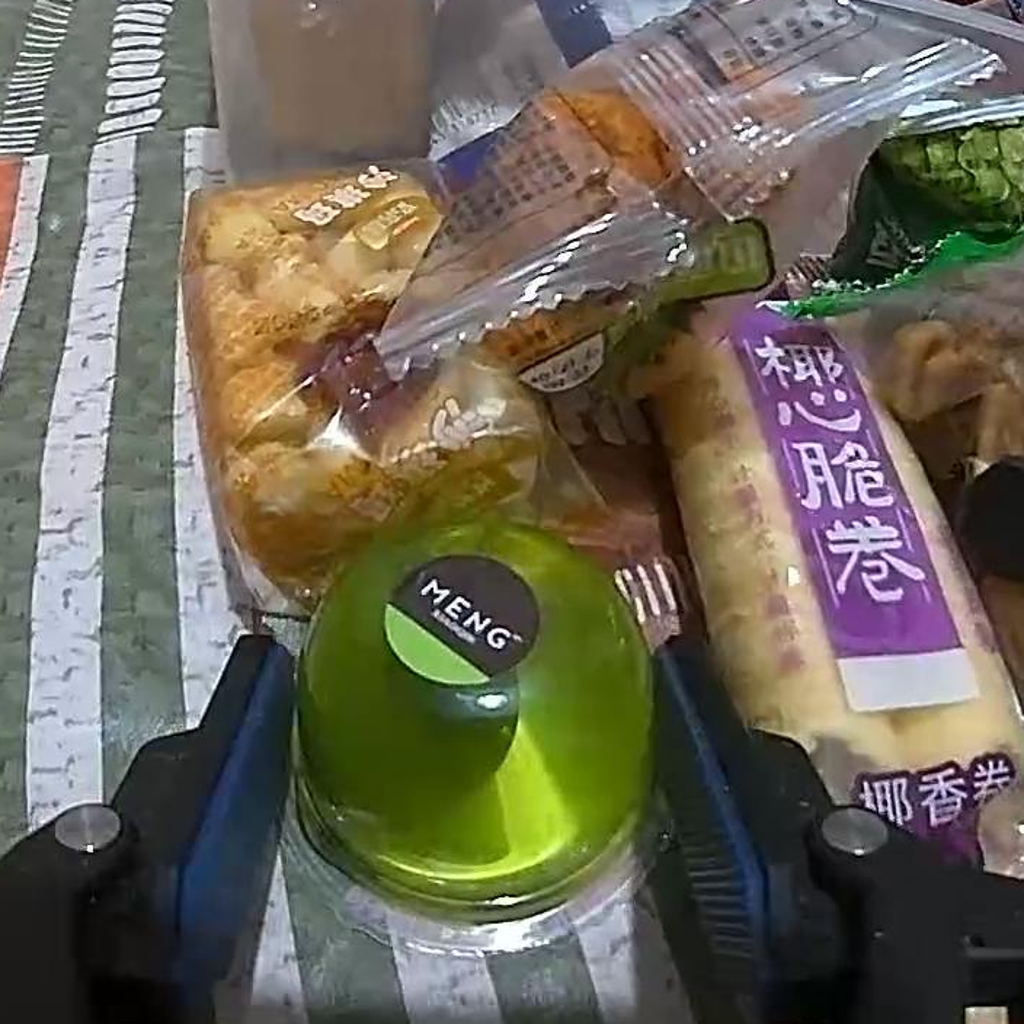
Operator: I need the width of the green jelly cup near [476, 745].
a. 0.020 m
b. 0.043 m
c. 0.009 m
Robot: b
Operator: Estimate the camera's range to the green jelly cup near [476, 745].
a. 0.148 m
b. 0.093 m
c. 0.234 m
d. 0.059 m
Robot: b
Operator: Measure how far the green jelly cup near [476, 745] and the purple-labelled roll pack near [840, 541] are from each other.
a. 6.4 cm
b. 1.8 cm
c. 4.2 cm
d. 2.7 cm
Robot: a
